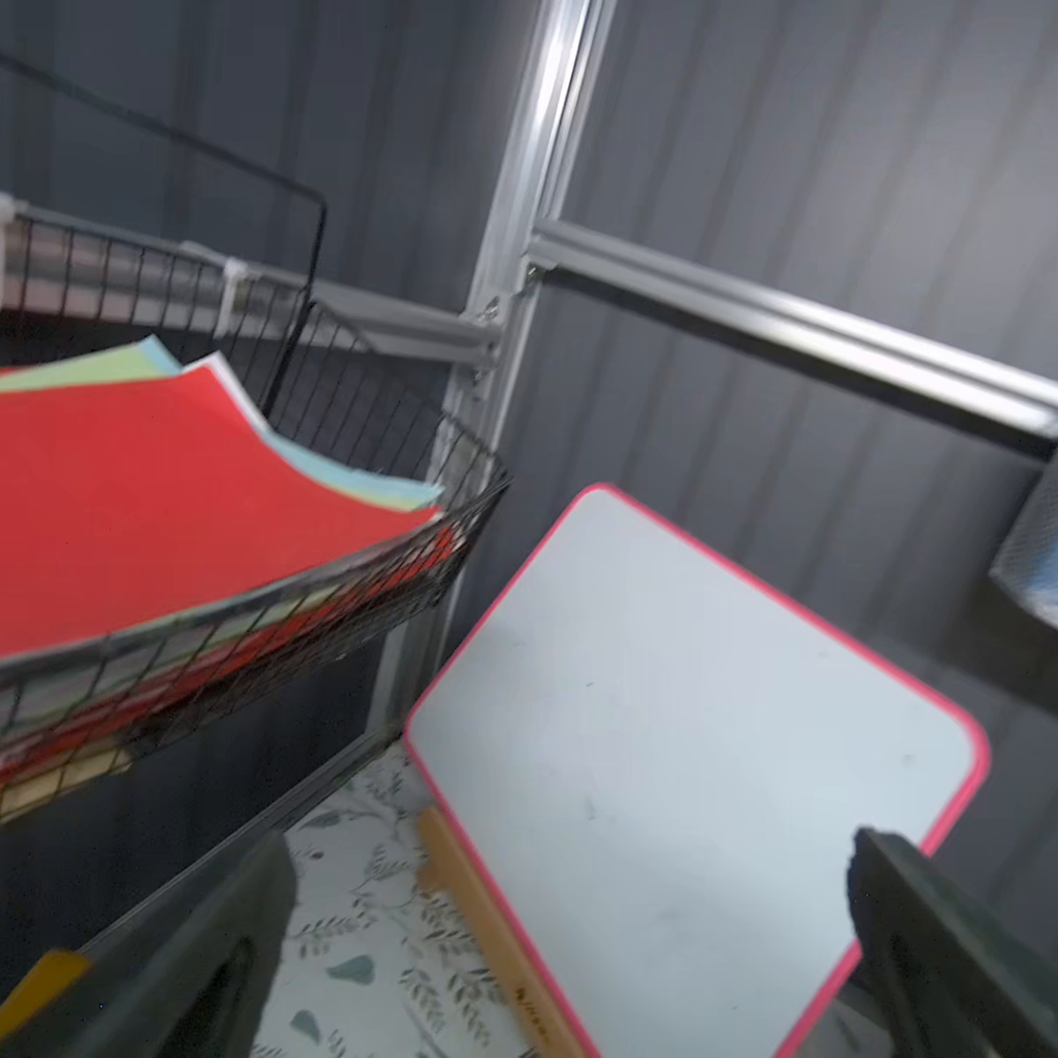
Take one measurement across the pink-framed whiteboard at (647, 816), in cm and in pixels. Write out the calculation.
Physical size ≈ 27.8 cm
Edge pixels: (540, 972), (796, 604)
Apparent size = √((796 - 540)² + (972 - 604)²) = 448 px
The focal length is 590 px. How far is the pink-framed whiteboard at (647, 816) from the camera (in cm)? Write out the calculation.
Distance from the camera = focal length × physical size / apparent size = 590 × 27.8 / 448 = 36.6 cm
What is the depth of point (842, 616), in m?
0.475
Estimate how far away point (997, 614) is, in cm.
43.4
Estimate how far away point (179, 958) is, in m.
0.072
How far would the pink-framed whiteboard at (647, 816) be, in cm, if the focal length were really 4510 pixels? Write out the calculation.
Distance from the camera = focal length × physical size / apparent size = 4510 × 27.8 / 448 = 279.9 cm
